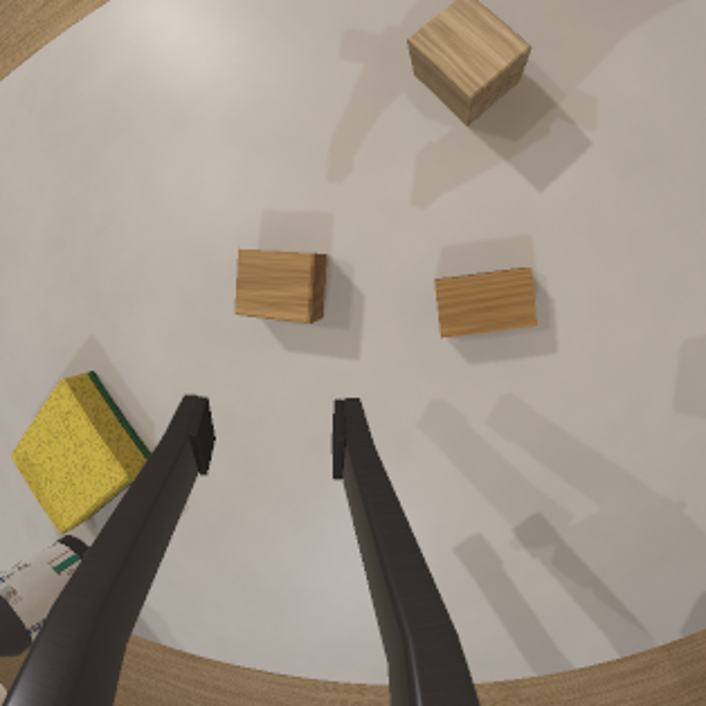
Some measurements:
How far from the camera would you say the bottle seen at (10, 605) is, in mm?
193 millimetres
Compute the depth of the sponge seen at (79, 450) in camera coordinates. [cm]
22.1 centimetres
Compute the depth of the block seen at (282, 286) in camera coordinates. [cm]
18.1 centimetres
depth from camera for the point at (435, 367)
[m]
0.197 metres
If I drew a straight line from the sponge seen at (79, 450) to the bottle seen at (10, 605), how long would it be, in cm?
14.1 centimetres
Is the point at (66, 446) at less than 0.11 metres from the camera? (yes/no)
no
